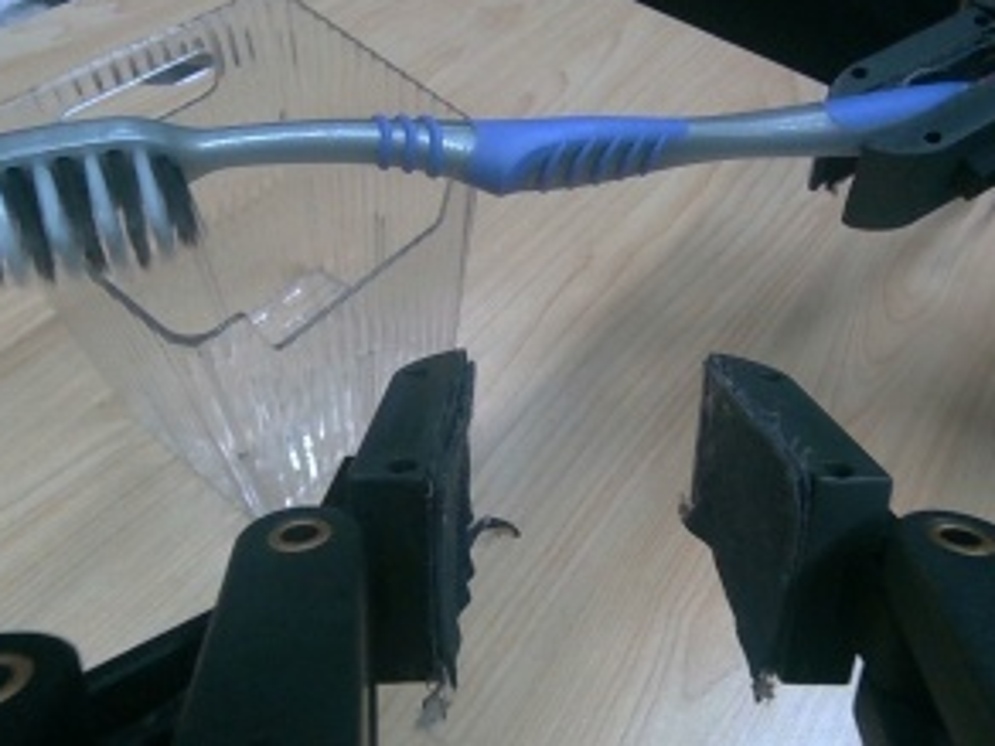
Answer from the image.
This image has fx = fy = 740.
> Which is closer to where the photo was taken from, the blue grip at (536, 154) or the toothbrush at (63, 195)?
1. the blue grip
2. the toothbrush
2
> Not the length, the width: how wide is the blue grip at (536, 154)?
0.4 inches
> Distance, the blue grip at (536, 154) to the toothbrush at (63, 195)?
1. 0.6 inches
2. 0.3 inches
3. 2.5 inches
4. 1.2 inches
3
